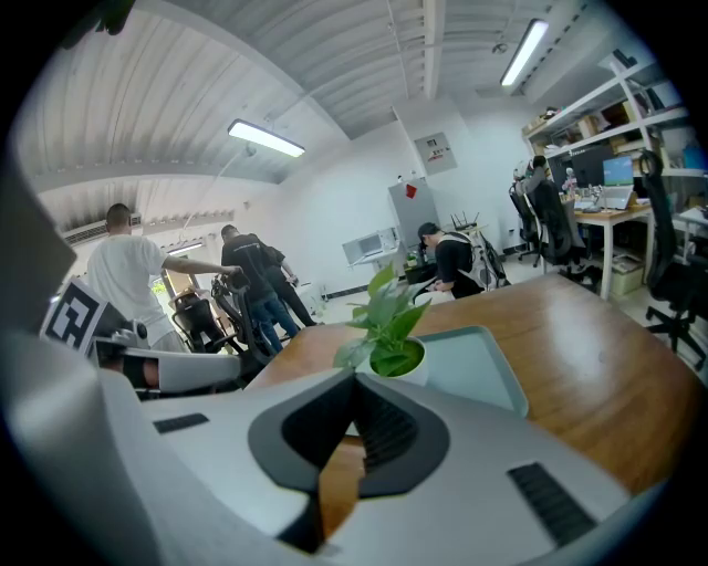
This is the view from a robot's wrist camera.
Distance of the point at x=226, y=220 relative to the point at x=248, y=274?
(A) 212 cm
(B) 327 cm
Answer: B
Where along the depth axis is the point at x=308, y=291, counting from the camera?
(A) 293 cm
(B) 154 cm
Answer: A
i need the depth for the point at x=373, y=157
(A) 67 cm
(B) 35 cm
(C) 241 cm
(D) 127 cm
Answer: C
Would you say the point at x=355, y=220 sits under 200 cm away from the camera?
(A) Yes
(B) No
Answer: B
